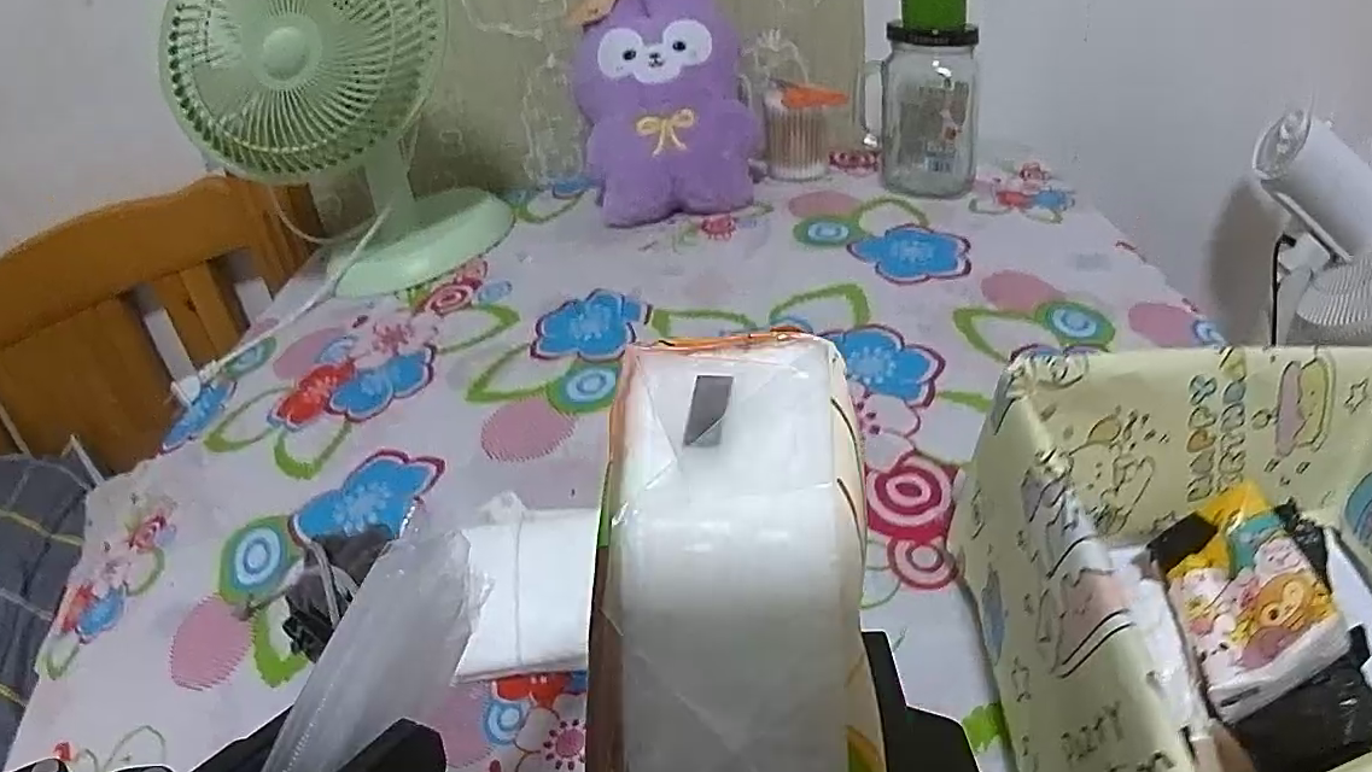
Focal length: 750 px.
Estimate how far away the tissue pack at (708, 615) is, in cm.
6.7
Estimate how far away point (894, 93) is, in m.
0.526
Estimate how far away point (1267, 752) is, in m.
0.188
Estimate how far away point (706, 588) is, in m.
0.063
